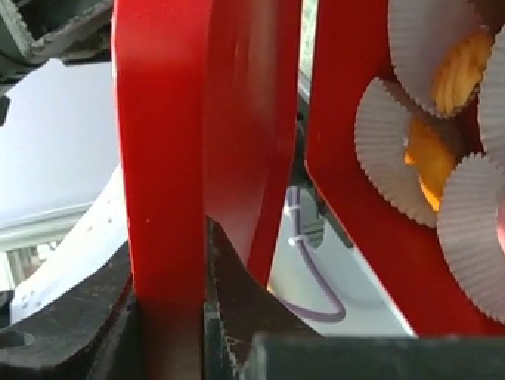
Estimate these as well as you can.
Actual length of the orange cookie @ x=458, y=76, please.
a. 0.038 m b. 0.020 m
a
